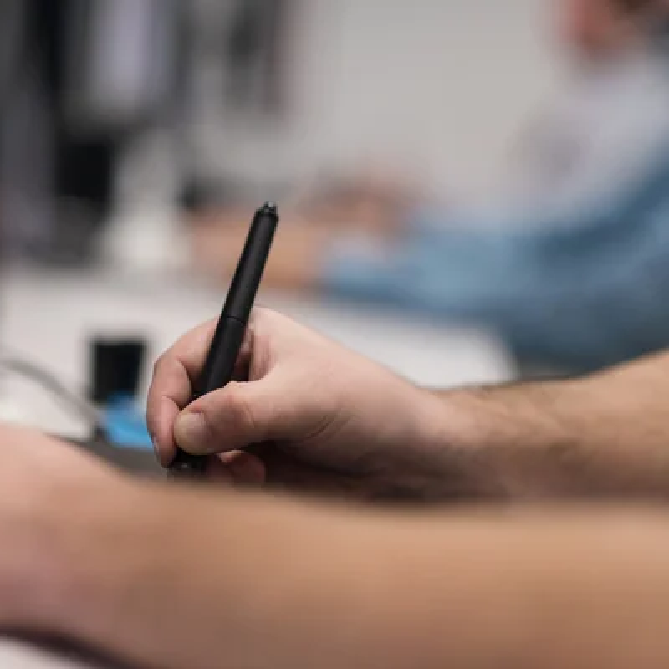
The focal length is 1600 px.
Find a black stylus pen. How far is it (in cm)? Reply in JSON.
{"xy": [234, 320], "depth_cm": 75.6}
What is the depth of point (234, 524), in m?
0.544
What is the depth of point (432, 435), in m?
0.748
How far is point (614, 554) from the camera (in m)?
0.522
